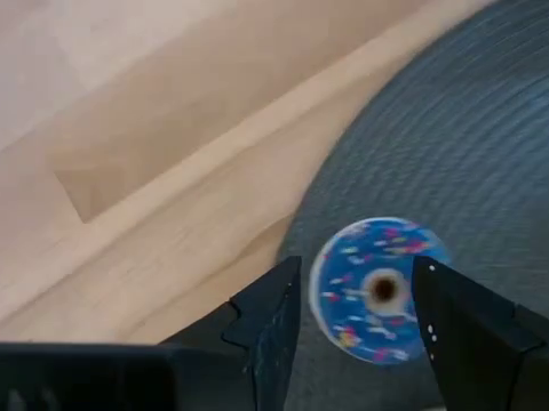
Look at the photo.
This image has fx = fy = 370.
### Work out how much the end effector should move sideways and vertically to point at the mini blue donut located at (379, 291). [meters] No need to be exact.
Translate 0.01 meters right and 0.01 meters down.

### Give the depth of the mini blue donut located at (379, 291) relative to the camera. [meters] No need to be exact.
I'd estimate 0.12 meters.

